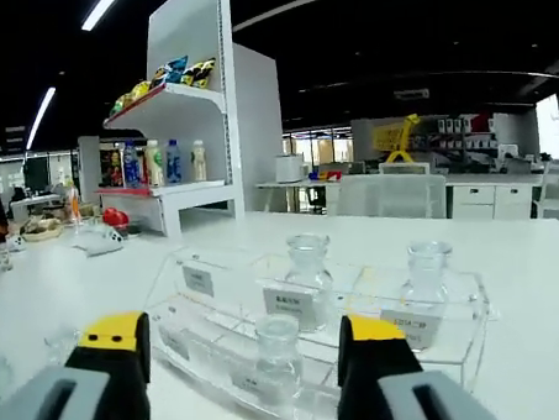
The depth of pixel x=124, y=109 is 38.5 in.
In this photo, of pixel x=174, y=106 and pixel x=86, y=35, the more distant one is pixel x=86, y=35.
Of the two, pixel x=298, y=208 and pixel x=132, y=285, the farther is pixel x=298, y=208.
